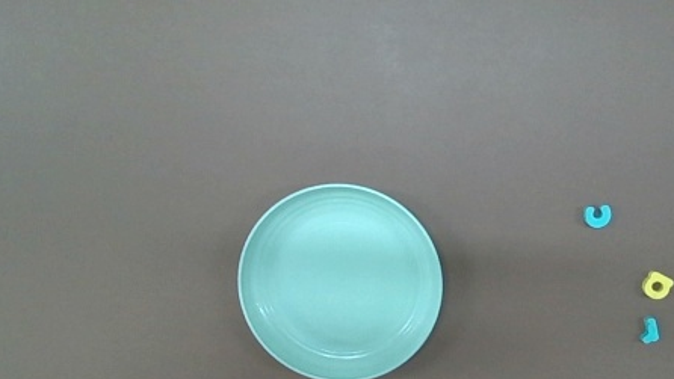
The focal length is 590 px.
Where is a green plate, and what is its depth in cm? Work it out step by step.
Location: (342, 283)
Opposite edges: (238, 283), (443, 283)
Apparent size = 443 - 238 = 205 px
Physical size ≈ 19.9 cm
Depth = focal length * physical size / apparent size = 590 * 19.9 / 205 = 57.3 cm
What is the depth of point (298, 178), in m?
0.571
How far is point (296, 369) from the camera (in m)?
0.582
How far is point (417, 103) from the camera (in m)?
0.552
